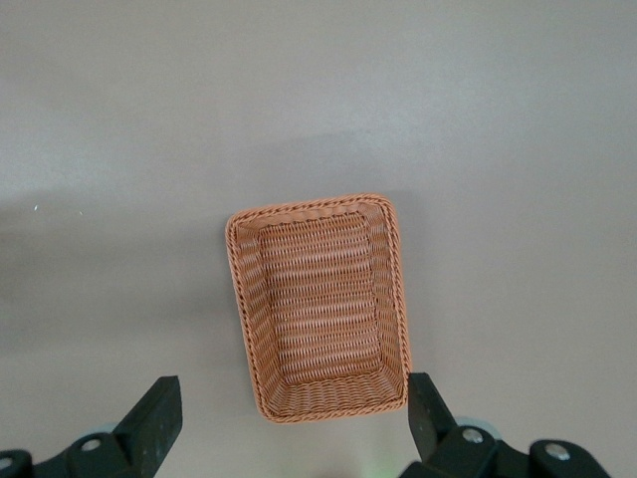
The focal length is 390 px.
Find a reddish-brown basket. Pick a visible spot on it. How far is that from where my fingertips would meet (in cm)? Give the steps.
Where the fingertips would meet: pixel (295, 380), depth ≈ 16.4 cm
Reddish-brown basket: pixel (317, 274), depth ≈ 61.5 cm
Ahead = object depth - fingertip depth = 61.5 - 16.4 = 45.1 cm
Right of the fingertips ≈ 0.4 cm
Down from the fingertips ≈ -0.6 cm
Straight-line distance = √(ahead² + right² + down²) = √(45.1² + 0.4² + (-0.6)²) = 45.1 cm
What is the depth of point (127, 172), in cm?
59.5
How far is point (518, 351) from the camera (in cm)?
63.6
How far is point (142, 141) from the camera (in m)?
0.587
